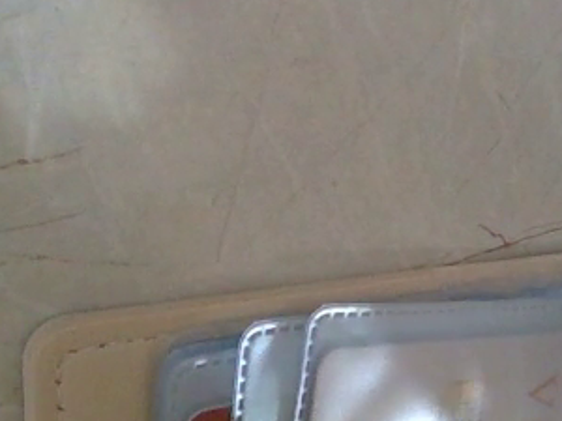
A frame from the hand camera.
Q1. Roughly how far is point column 373, row 401 from point column 555, row 257 in the actual scene? Round it.
A1. roughly 4 centimeters

Q2. Roughly how far is point column 542, row 229 from point column 85, row 88 in the actual scene? Round it.
A2. roughly 8 centimeters

Q3. Roughly how far is point column 90, row 111 from point column 403, row 73 in the actual scene? Round it.
A3. roughly 4 centimeters

Q4. closest to cam between point column 403, row 73 and point column 542, row 229?
A4. point column 403, row 73

Q5. Give me the range from the camera to point column 90, row 111. Round it.
A5. roughly 8 centimeters

